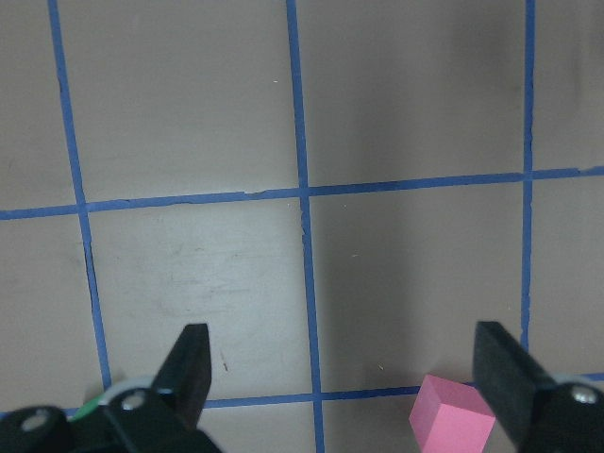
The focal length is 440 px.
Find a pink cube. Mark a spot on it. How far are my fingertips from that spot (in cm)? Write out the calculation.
Where the fingertips would meet: pixel (341, 332), depth ≈ 15.9 cm
Pink cube: pixel (452, 415), depth ≈ 44.6 cm
Ahead = object depth - fingertip depth = 44.6 - 15.9 = 28.7 cm
Right of the fingertips ≈ 13.3 cm
Down from the fingertips ≈ 15.4 cm
Total distance = √(ahead² + right² + down²) = √(28.7² + 13.3² + 15.4²) = 35.2 cm
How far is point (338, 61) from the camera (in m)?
0.45
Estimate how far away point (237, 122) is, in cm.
46.0
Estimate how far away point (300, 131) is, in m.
0.46
